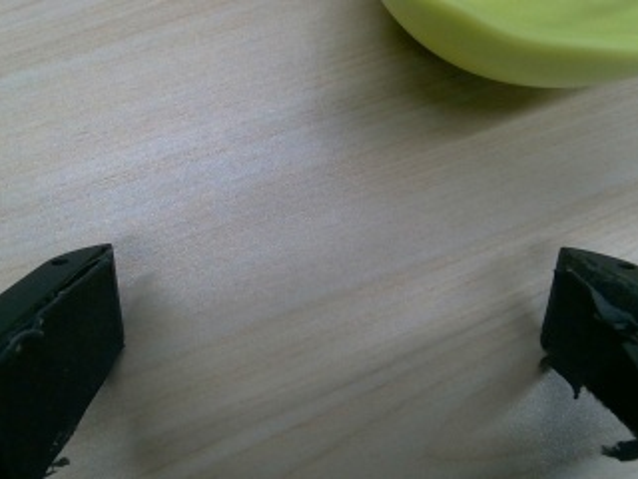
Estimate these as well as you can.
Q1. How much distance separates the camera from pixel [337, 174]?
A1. 10.7 centimeters.

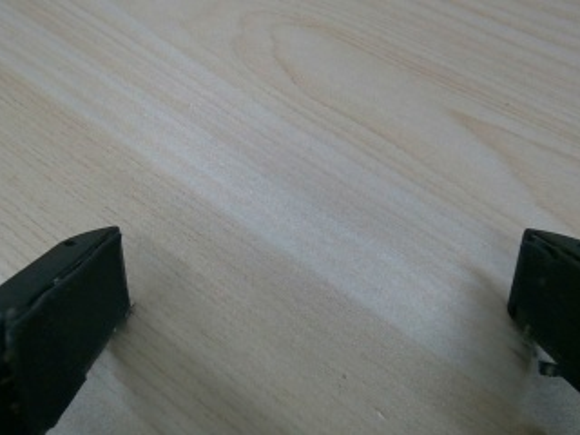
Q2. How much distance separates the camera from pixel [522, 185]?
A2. 13.7 centimeters.

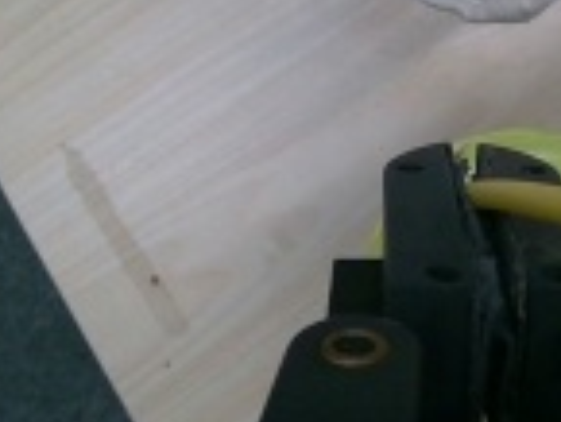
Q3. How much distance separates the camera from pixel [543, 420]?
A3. 8.2 centimeters.

